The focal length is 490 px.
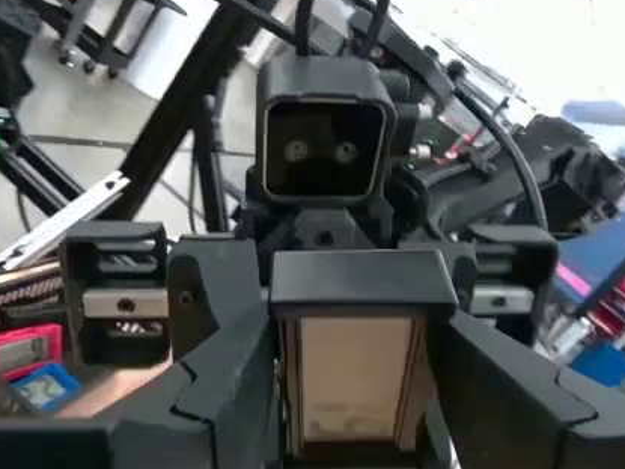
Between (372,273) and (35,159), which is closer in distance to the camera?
(372,273)

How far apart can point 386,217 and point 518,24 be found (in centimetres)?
425.7

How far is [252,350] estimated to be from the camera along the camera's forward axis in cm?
7.9

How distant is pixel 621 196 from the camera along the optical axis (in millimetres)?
377

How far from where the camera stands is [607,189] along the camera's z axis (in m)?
0.378

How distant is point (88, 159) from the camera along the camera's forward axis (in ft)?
9.371

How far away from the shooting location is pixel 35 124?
9.089 ft

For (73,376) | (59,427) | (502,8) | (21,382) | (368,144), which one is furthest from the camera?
(502,8)

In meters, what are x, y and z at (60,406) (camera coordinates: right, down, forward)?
(-0.200, 0.136, 0.380)

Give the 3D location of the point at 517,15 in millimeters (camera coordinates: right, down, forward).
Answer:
(1590, -1696, 3794)

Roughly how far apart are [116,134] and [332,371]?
12.127ft

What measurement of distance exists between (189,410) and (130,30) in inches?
158.49

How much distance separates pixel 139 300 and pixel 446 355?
107 mm

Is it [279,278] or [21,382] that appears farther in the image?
[21,382]

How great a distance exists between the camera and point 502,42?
389.6 cm

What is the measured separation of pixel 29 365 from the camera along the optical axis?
1.263 ft

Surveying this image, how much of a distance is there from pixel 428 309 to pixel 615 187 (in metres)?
0.363

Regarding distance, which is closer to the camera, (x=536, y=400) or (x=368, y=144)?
(x=536, y=400)

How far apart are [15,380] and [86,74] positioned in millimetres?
4266

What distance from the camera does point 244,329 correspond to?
8.8cm

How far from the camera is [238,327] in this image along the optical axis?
8.9cm

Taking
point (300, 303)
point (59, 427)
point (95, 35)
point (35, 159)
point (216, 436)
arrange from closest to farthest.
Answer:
point (59, 427), point (216, 436), point (300, 303), point (35, 159), point (95, 35)

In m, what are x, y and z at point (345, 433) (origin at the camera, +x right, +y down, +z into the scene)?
(0.008, 0.046, 0.111)
